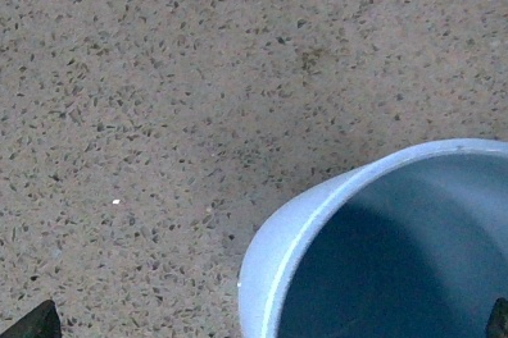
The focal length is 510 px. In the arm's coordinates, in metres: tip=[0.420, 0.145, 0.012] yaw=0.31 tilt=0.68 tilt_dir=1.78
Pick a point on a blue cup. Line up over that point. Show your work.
Blue cup: at (372, 279)
Going straight down, the gripper lands at: (264, 318)
Gap right in the picture ~ 0.059 m
Gap up in the picture ~ 0.010 m
Picture right, in the arm's axes = (cos(yaw), sin(yaw)) = (cos(0.31), sin(0.31)) = (0.952, 0.305)
Picture up, in the arm's axes = (-sin(yaw), cos(yaw)) = (-0.305, 0.952)
Move = gap right * picture right + gap up * picture up = 0.059 * (0.952, 0.305) + 0.010 * (-0.305, 0.952) = (0.053, 0.028) m
Target = tip + move = (0.420, 0.145) + (0.053, 0.028) = (0.473, 0.173) m
Length of the move = sqrt(0.053**2 + 0.028**2) = 0.060 m
Already lined up (within 0.02 m)? 0.060 >= 0.02, so no
